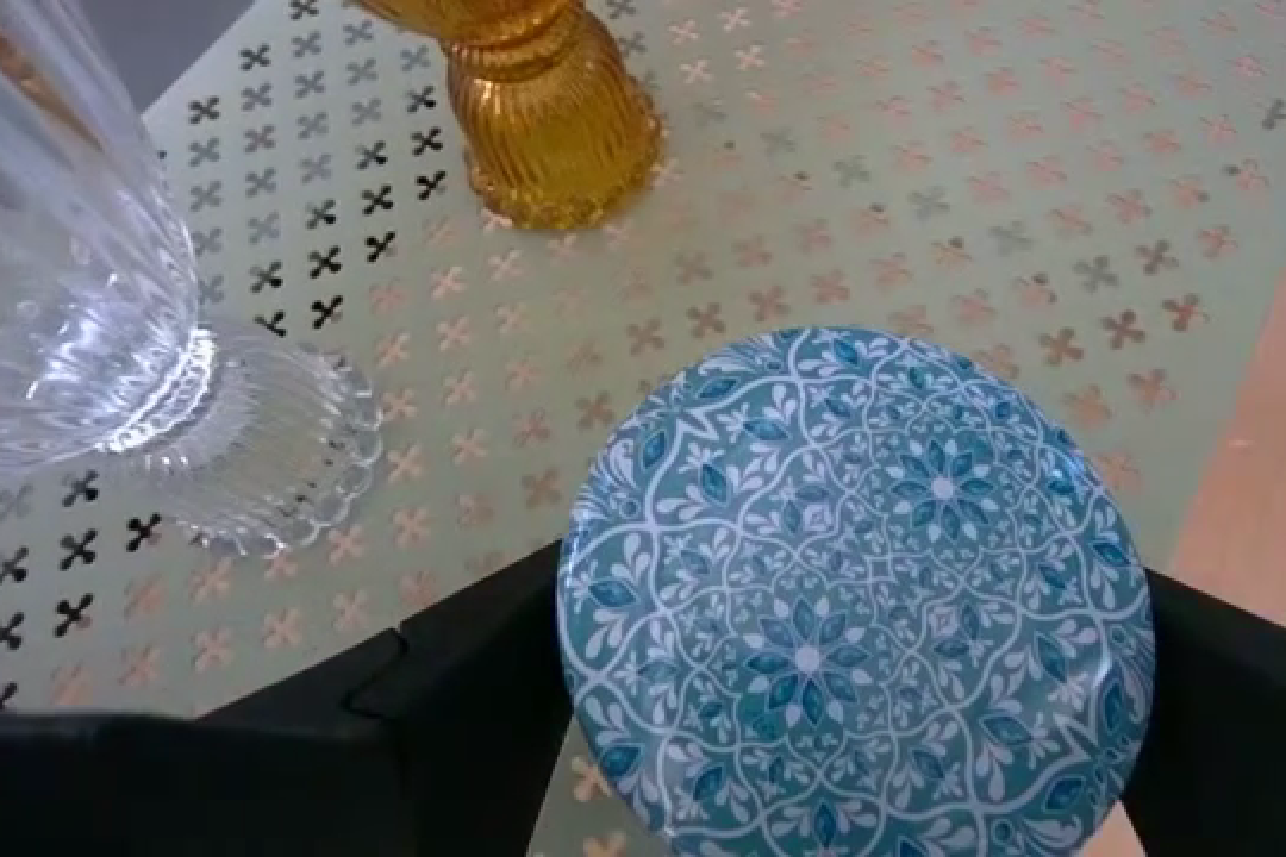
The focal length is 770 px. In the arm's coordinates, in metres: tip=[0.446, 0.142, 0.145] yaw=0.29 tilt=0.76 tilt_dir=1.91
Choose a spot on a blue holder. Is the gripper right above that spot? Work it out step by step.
Blue holder: at (858, 593)
Spot straight below the gripper: (819, 570)
Gap right in the picture ≈ 0.002 m
Gap up in the picture ≈ -0.010 m
Picture right, in the arm's axes = (cos(yaw), sin(yaw)) = (cos(0.29), sin(0.29)) = (0.958, 0.286)
Picture up, in the arm's axes = (-sin(yaw), cos(yaw)) = (-0.286, 0.958)
Move = gap right * picture right + gap up * picture up = 0.002 * (0.958, 0.286) + (-0.010) * (-0.286, 0.958) = (0.005, -0.009) m
Target = tip + move = (0.446, 0.142) + (0.005, -0.009) = (0.451, 0.133) m
Distance to move = sqrt(0.005^2 + (-0.009)^2) = 0.010 m
Lined up (within 0.02 m)? 0.010 < 0.02, so yes
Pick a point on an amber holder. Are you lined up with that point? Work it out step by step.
Amber holder: at (539, 108)
Spot straight below the gripper: (819, 570)
Gap right in the picture ≈ -0.045 m
Gap up in the picture ≈ 0.077 m
Picture right, in the arm's axes = (cos(yaw), sin(yaw)) = (cos(0.29), sin(0.29)) = (0.958, 0.286)
Picture up, in the arm's axes = (-sin(yaw), cos(yaw)) = (-0.286, 0.958)
Move = gap right * picture right + gap up * picture up = -0.045 * (0.958, 0.286) + 0.077 * (-0.286, 0.958) = (-0.065, 0.061) m
Target = tip + move = (0.446, 0.142) + (-0.065, 0.061) = (0.381, 0.203) m
Distance to move = sqrt((-0.065)^2 + 0.061^2) = 0.089 m
Lined up (within 0.02 m)? 0.089 >= 0.02, so no
